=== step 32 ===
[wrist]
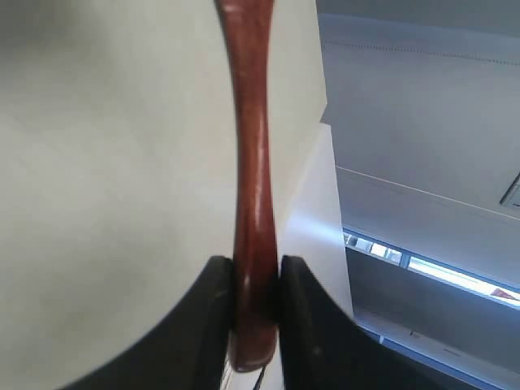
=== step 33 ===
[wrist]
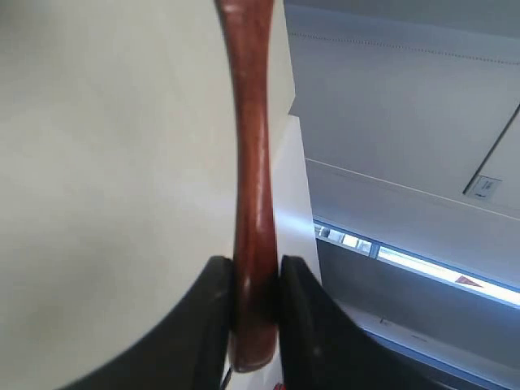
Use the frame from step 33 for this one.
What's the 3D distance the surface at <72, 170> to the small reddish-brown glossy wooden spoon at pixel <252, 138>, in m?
0.170 m.

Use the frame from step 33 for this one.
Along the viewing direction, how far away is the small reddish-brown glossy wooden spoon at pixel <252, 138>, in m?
0.101 m.

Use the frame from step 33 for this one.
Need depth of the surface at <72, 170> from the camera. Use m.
0.233 m.

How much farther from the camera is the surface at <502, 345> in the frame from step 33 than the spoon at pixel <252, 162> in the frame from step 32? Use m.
2.431 m.

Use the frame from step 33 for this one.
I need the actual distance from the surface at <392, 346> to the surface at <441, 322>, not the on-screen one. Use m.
0.901 m.

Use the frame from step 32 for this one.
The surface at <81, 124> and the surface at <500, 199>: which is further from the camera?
The surface at <500, 199>.

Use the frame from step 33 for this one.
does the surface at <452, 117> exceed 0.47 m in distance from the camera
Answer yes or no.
Yes.

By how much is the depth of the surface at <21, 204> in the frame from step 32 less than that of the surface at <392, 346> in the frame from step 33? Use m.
3.196 m.

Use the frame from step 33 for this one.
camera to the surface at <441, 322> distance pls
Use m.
2.624 m.

